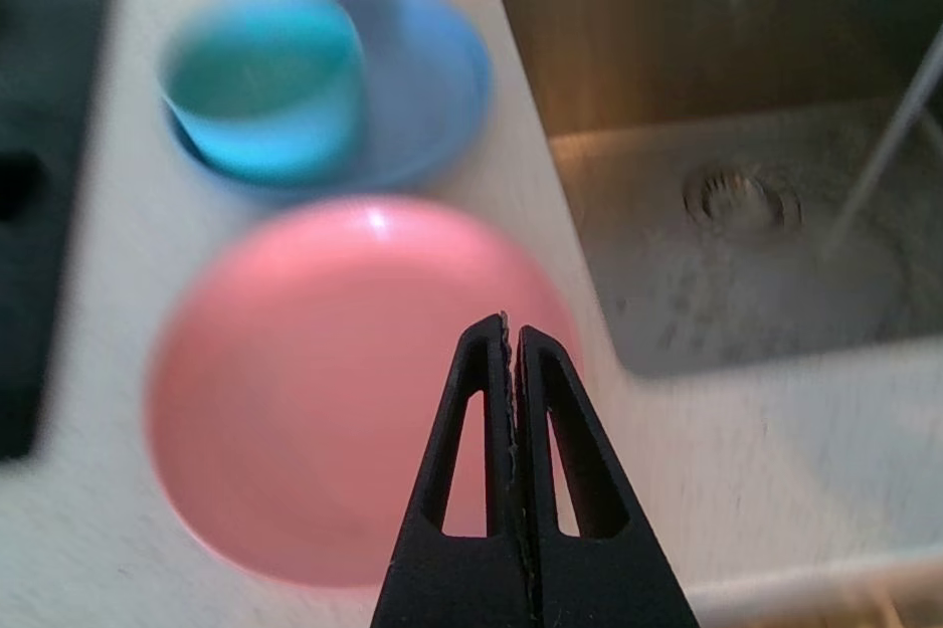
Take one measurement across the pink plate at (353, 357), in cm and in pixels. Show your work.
True size ≈ 20.5 cm
Edge pixels: (196, 536), (475, 220)
Size in pixels = √((475 − 196)² + (536 − 220)²) = 422 px
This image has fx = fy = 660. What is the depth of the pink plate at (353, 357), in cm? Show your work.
Depth = focal length × true size / size in pixels = 660 × 20.5 / 422 = 32.1 cm
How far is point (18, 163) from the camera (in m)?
0.406
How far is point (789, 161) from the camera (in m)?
0.709
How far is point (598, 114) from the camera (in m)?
0.687
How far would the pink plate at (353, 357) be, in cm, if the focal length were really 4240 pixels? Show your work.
Depth = focal length × true size / size in pixels = 4240 × 20.5 / 422 = 206.0 cm
